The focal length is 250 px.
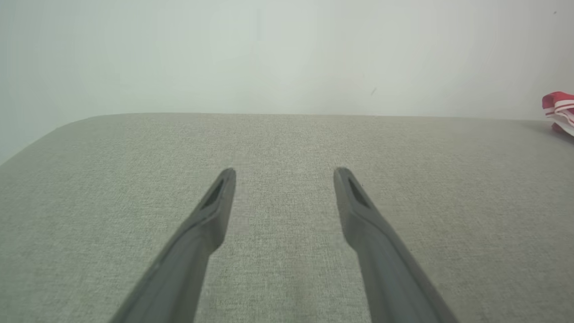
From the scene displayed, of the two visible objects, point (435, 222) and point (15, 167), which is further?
point (15, 167)

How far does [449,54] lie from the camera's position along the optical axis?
22.27 inches

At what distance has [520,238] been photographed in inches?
8.17

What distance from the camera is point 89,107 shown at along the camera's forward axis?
1.819 ft

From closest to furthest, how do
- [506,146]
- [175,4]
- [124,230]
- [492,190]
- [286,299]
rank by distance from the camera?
[286,299]
[124,230]
[492,190]
[506,146]
[175,4]

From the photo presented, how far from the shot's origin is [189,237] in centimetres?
7.2

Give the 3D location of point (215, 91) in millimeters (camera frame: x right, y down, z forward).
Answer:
(-167, -163, 566)

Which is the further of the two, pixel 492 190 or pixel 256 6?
pixel 256 6

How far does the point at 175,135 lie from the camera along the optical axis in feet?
1.118

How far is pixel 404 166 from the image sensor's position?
28.7 cm

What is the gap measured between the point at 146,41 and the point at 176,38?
64 millimetres

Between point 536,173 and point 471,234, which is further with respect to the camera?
point 536,173

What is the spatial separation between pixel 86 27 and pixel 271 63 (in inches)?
15.29

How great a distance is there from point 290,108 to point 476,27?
0.455 meters

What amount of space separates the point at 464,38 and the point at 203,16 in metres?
0.577

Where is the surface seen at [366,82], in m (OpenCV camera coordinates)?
(0.189, -0.190, 0.586)

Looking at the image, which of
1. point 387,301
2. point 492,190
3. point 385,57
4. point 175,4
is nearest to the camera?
point 387,301

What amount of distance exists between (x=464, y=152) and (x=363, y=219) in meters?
0.325

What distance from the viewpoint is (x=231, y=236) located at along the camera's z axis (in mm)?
196

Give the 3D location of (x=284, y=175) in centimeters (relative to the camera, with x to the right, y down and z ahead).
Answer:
(-0.2, 1.5, 26.2)

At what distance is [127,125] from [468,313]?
1.518 ft

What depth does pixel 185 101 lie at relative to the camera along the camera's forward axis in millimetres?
570

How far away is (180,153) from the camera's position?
295mm
